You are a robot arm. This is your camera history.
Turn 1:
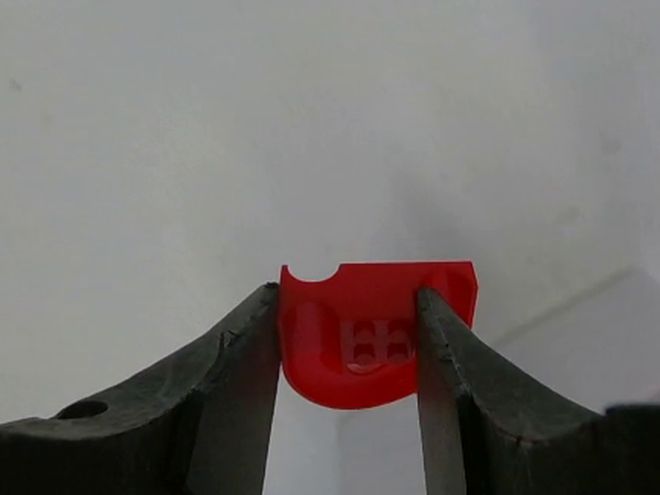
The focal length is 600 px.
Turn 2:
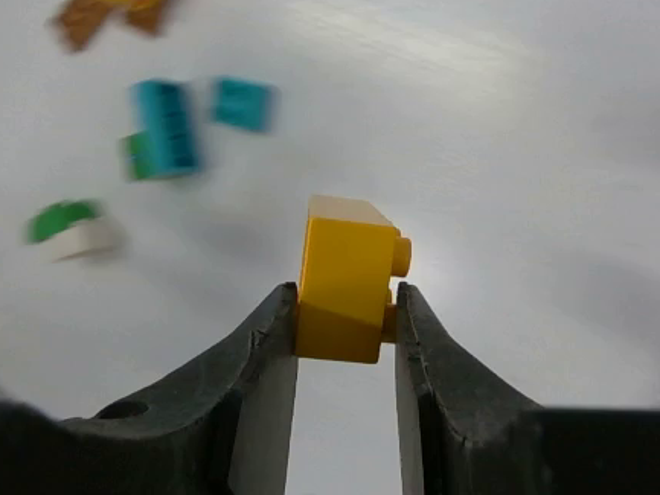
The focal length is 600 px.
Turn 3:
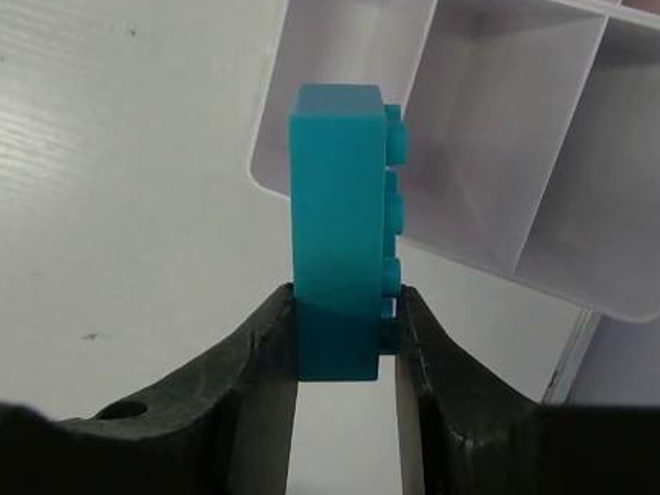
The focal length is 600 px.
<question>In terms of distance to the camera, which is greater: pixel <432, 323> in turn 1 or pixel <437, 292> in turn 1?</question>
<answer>pixel <437, 292> in turn 1</answer>
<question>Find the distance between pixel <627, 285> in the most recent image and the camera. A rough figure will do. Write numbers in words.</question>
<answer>twenty-one centimetres</answer>
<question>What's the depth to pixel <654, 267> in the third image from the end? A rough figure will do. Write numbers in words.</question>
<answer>twenty-nine centimetres</answer>
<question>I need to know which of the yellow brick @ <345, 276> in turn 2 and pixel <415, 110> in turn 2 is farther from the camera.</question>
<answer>pixel <415, 110> in turn 2</answer>
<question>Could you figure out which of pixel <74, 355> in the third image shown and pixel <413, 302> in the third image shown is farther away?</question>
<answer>pixel <74, 355> in the third image shown</answer>
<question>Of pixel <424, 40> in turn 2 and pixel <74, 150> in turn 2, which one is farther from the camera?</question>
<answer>pixel <74, 150> in turn 2</answer>
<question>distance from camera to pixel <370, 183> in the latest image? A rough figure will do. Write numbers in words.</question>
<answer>twelve centimetres</answer>
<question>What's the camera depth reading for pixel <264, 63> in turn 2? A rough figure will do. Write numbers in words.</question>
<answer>forty centimetres</answer>
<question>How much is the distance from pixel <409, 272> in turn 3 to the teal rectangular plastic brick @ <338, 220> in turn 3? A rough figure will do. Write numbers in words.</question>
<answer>twenty-two centimetres</answer>
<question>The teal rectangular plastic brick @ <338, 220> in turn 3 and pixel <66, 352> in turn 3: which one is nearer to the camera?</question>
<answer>the teal rectangular plastic brick @ <338, 220> in turn 3</answer>
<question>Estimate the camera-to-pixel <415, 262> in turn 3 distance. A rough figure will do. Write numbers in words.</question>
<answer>thirty-three centimetres</answer>
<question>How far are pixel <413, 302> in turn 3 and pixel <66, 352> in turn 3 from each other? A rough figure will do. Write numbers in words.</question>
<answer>twenty-six centimetres</answer>
